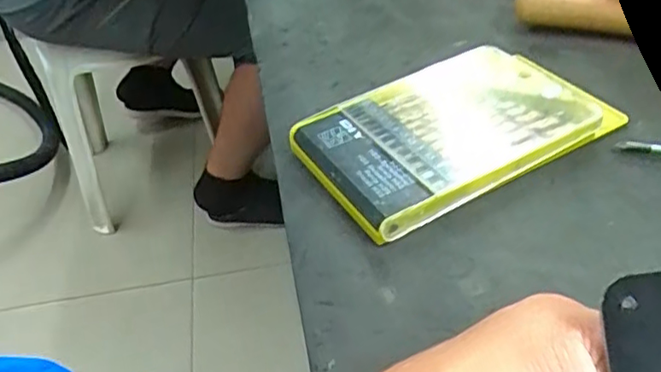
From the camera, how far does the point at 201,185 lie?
4.072 ft

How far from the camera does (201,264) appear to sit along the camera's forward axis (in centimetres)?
121.4

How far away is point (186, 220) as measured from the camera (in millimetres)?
1283

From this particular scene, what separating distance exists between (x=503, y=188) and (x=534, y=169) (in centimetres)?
1.6

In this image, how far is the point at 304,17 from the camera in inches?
14.57

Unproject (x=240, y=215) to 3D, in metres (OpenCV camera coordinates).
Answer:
(-0.183, 0.060, 1.245)

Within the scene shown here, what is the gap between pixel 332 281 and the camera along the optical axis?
8.69 inches

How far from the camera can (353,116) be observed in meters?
0.270

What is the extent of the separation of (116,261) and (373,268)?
1225 mm

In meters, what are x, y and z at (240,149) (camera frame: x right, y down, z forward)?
(-0.170, -0.069, 1.159)

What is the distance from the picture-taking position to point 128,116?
55.54 inches

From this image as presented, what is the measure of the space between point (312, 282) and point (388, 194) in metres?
0.044

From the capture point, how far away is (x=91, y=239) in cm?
132.5

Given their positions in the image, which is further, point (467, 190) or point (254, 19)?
point (254, 19)

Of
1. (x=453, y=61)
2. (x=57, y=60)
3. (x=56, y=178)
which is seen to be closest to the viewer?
(x=453, y=61)

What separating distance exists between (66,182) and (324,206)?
45.00 inches

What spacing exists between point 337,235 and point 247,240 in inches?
39.64

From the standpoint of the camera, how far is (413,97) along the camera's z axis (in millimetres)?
281

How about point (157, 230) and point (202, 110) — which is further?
point (202, 110)

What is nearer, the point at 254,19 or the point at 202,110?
the point at 254,19

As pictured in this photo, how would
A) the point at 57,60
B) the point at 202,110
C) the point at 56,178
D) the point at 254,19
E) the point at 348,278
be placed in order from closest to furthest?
the point at 348,278 → the point at 254,19 → the point at 57,60 → the point at 56,178 → the point at 202,110

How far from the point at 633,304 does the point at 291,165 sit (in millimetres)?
183

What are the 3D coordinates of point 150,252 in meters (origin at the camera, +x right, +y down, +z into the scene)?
(-0.385, 0.142, 1.315)
